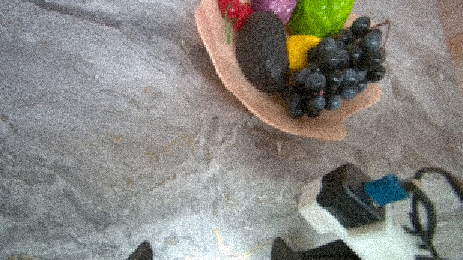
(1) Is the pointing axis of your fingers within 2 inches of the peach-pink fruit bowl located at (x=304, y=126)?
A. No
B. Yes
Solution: A.
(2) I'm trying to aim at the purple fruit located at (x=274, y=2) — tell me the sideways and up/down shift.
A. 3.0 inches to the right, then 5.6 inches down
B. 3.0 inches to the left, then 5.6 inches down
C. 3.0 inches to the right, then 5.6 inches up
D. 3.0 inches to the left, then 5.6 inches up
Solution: C.
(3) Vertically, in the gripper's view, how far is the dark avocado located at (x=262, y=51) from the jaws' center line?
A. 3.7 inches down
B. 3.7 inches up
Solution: B.
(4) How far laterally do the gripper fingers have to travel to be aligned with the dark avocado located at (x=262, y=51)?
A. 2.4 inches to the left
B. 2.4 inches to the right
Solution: B.
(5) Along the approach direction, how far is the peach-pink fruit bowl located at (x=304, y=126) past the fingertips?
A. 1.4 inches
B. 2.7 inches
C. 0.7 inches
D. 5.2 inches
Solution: D.
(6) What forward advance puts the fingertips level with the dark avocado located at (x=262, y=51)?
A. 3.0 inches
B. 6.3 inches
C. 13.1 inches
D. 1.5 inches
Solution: B.
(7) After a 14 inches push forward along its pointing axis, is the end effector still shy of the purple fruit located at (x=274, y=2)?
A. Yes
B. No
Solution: B.
